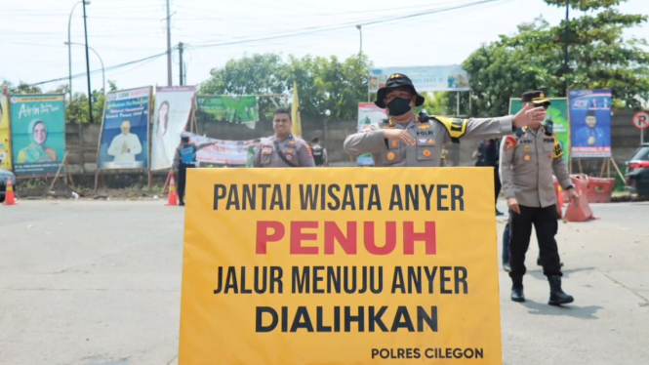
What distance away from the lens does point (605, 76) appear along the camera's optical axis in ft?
93.9

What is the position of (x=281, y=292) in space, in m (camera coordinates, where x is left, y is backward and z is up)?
(0.21, -3.77, -0.53)

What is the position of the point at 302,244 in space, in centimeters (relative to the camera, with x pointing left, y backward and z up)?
(11, -381, -30)

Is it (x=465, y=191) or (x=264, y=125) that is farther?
(x=264, y=125)

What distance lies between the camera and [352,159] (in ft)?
84.5

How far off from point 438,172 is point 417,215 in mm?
240

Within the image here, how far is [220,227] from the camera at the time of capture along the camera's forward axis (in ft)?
12.5

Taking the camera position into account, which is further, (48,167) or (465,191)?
(48,167)

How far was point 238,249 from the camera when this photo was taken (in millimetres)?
3795

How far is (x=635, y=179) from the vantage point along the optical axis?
19531mm

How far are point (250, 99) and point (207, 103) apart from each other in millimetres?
1370

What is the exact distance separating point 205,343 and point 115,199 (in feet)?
64.4

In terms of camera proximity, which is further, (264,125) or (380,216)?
(264,125)

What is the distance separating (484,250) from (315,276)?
822 millimetres

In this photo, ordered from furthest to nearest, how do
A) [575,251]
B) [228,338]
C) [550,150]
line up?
[575,251] > [550,150] > [228,338]

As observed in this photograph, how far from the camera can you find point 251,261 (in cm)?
379

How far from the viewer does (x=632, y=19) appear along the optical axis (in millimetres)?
27219

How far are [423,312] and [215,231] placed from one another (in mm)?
1077

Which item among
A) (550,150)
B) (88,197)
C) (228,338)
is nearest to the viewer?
(228,338)

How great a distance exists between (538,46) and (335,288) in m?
27.9

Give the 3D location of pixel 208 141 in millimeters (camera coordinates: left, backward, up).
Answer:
(3547, -23859, 1237)

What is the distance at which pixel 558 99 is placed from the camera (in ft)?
74.9

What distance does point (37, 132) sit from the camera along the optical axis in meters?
24.2
